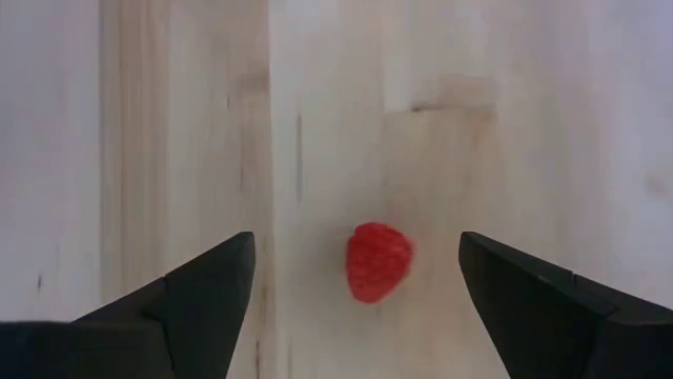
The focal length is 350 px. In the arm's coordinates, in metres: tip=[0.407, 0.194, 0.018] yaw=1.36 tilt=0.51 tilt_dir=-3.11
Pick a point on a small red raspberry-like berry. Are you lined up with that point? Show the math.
Small red raspberry-like berry: pixel (380, 254)
Where the gripper would land: (368, 246)
Error right in the image: about 0.004 m
Error up in the image: about -0.002 m
Image right, in the arm's axes = (cos(yaw), sin(yaw)) = (cos(1.36), sin(1.36)) = (0.209, 0.978)
Image up, in the arm's axes = (-sin(yaw), cos(yaw)) = (-0.978, 0.209)
Move = error right * image right + error up * image up = 0.004 * (0.209, 0.978) + (-0.002) * (-0.978, 0.209) = (0.003, 0.003) m
Target = tip + move = (0.407, 0.194) + (0.003, 0.003) = (0.410, 0.197) m
Length of the move = sqrt(0.003^2 + 0.003^2) = 0.004 m
Lined up (within 0.02 m)? 0.004 < 0.02, so yes
